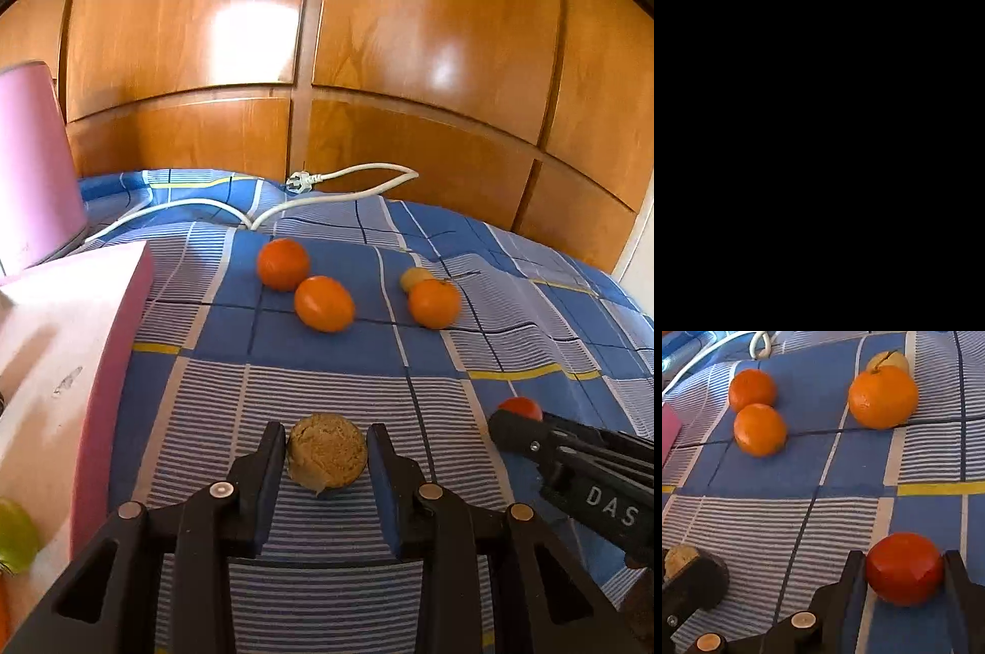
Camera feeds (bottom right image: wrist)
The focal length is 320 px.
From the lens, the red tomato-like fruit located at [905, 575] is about 104 mm away.
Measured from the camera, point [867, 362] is 227 mm away.
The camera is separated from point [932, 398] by 182 mm.
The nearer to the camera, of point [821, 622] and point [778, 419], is point [821, 622].
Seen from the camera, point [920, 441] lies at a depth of 167 mm.
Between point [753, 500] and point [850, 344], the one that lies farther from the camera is point [850, 344].
